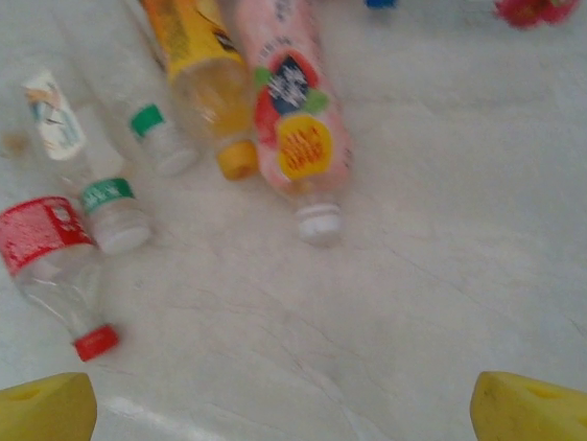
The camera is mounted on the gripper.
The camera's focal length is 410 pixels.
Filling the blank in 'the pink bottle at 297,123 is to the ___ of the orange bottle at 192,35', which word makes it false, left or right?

left

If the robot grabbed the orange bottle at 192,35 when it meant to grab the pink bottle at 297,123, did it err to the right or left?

left

